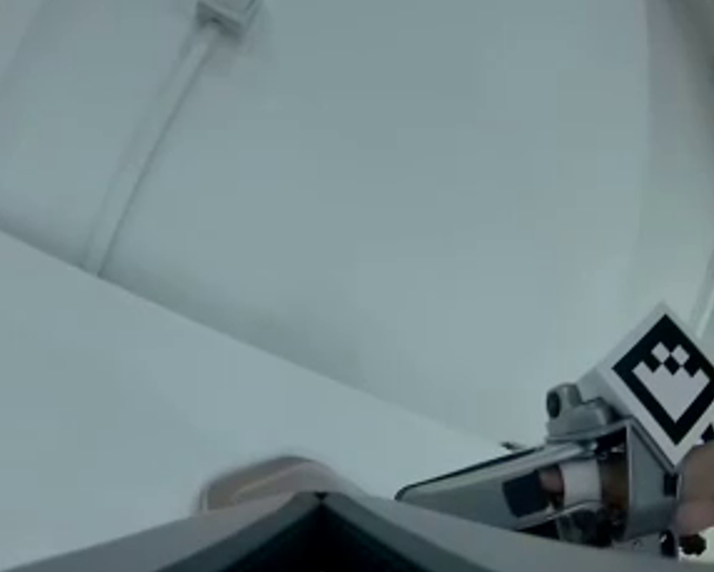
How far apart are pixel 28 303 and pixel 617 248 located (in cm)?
140.0

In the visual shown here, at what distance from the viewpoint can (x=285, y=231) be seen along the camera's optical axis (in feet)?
2.17

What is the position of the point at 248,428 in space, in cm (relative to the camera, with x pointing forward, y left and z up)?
(54.6, 16.7, -22.3)

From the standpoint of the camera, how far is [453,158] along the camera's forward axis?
0.76m

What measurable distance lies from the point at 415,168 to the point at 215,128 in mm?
381

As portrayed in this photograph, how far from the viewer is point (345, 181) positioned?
0.69 m

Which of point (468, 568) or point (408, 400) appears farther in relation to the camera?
point (408, 400)

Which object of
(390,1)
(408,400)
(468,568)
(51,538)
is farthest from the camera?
(408,400)

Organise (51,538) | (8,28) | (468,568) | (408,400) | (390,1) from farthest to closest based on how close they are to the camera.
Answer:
(408,400) > (390,1) > (8,28) > (51,538) > (468,568)

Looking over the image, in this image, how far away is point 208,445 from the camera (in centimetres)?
50.9

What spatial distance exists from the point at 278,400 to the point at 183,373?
157 mm

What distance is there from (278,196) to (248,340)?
0.27m

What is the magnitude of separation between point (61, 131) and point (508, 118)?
0.88 meters

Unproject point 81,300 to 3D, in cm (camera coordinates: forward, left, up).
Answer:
(47.7, 41.1, -1.9)

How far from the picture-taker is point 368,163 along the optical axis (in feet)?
2.28

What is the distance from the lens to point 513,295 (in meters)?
0.89

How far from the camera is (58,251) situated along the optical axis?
52.1 centimetres

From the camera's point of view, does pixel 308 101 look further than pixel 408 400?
No

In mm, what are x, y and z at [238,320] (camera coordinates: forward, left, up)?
(657, 214, -63)

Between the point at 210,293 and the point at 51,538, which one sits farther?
the point at 210,293

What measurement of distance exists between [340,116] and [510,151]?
40.2 centimetres

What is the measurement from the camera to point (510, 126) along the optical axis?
798mm

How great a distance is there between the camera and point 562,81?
0.84m
